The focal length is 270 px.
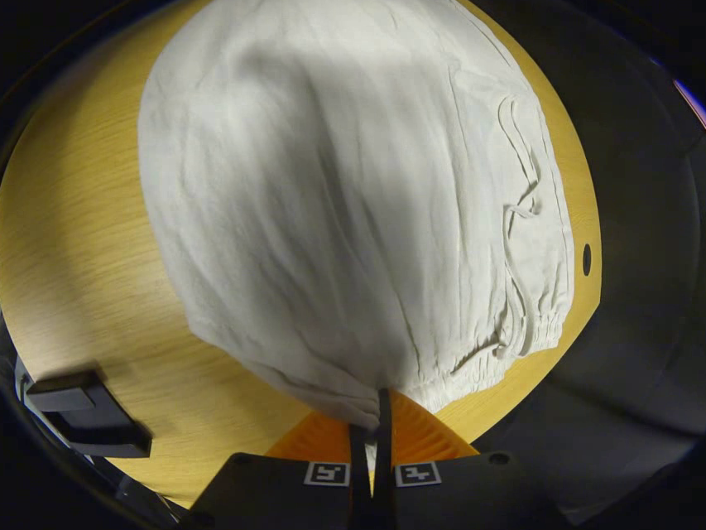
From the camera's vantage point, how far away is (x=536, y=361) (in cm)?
24.0

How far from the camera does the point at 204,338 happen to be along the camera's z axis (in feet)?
0.302

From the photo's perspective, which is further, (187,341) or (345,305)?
(345,305)

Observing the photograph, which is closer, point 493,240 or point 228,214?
point 228,214

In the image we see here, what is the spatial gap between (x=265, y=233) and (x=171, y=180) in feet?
0.161

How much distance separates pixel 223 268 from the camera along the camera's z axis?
95 mm

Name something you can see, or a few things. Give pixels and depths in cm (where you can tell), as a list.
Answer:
- dark block (79, 411)
- trousers (328, 188): 11.3 cm

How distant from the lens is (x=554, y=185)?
0.722 ft

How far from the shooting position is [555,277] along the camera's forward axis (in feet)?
0.702

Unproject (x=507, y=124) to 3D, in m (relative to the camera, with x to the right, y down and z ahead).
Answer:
(0.141, -0.151, 0.182)

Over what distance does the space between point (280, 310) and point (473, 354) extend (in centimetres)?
12.6

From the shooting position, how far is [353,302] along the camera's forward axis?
12.0cm

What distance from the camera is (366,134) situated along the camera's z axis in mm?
118

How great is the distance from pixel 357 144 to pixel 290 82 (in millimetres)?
54

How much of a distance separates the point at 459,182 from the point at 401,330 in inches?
4.11

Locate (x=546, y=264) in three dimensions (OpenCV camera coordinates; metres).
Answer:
(0.186, -0.003, 0.206)

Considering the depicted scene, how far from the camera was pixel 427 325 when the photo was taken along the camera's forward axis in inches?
5.41
